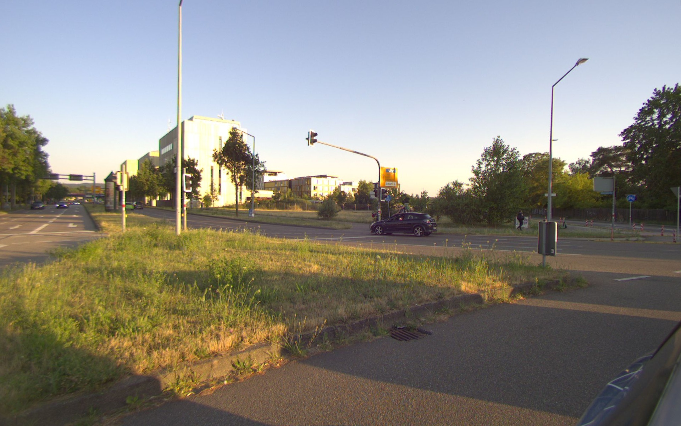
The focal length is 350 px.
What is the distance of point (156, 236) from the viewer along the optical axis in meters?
12.6

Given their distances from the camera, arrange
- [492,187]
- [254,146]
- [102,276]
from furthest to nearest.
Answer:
[254,146] > [492,187] > [102,276]

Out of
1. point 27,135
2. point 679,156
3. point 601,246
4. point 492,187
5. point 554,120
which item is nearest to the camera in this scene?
point 601,246

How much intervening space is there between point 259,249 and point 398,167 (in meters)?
18.2

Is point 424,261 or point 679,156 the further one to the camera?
point 679,156

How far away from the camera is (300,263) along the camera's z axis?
7932mm

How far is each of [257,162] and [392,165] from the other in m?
24.2

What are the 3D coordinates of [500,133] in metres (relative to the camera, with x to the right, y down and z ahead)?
(14.47, -6.37, 30.95)

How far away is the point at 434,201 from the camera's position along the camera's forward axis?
32871 millimetres

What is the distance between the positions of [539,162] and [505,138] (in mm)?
53289

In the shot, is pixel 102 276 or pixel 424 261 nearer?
pixel 102 276

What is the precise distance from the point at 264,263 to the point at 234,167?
39438 mm

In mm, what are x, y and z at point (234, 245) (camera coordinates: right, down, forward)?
(-3209, 1110, 11119)

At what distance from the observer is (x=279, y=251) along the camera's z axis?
9726mm

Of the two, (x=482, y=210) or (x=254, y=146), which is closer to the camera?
(x=482, y=210)

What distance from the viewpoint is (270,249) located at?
10.3m

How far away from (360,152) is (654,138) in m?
52.3

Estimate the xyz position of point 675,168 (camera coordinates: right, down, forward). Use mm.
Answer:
(52083, -5925, 54012)

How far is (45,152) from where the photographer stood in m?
49.3

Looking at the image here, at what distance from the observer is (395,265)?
7.78m

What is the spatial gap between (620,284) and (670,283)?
3.72 ft

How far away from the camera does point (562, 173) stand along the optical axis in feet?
239

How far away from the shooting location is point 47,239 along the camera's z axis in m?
15.5
